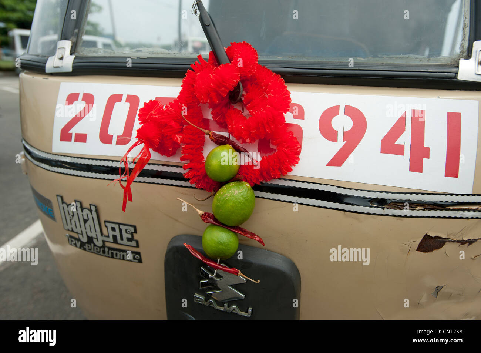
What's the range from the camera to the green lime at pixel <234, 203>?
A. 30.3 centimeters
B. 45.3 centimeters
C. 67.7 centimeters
B. 45.3 centimeters
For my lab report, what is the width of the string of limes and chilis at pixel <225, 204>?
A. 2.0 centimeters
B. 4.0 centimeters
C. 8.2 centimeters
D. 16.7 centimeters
C. 8.2 centimeters
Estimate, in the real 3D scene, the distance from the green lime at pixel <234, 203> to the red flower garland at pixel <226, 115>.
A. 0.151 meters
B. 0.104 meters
B. 0.104 meters
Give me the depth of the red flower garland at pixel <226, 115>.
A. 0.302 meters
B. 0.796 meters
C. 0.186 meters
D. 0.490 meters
D. 0.490 meters
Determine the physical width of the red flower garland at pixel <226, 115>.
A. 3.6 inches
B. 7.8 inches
B. 7.8 inches
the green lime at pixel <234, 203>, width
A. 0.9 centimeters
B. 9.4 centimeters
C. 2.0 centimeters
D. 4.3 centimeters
D. 4.3 centimeters
